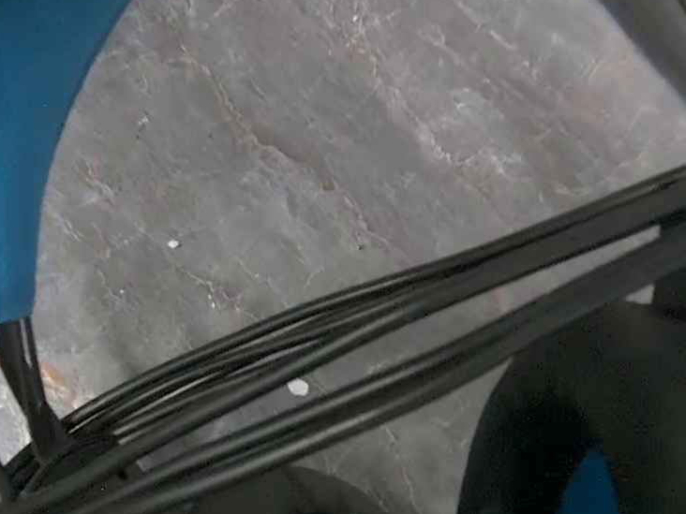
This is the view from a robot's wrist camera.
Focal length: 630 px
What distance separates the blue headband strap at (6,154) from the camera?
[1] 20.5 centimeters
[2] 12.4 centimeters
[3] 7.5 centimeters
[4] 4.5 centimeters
[2] 12.4 centimeters
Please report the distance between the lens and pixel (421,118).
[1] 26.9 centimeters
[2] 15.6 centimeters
[1] 26.9 centimeters
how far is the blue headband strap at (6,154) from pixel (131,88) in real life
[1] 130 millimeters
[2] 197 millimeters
[1] 130 millimeters
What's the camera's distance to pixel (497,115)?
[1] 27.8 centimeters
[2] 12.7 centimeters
[1] 27.8 centimeters
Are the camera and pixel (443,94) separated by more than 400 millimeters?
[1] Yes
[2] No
[2] No
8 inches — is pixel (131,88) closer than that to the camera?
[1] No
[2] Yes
[1] No
